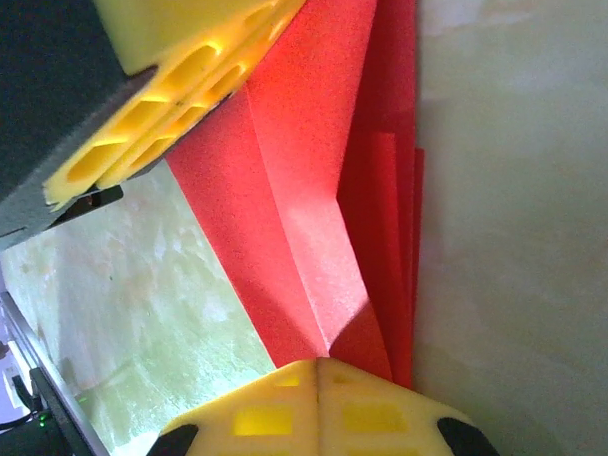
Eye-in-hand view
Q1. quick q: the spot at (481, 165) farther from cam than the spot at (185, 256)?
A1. No

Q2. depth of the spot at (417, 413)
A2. About 65 mm

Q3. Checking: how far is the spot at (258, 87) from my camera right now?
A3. About 87 mm

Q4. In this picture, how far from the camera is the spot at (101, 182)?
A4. About 82 mm

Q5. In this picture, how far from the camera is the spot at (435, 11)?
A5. About 61 mm

